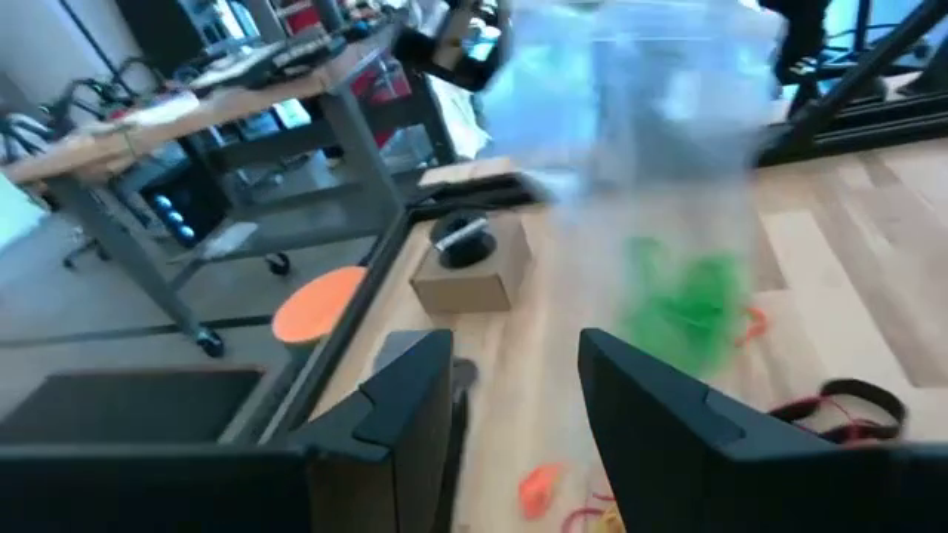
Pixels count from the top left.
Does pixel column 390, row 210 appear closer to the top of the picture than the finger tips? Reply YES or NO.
YES.
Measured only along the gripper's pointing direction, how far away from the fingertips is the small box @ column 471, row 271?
37.8 cm.
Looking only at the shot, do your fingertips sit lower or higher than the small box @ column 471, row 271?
Lower.
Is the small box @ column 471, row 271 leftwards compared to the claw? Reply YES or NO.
YES.
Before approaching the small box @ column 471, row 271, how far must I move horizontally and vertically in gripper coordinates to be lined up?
Left: 1.7 cm, down: 11.8 cm.
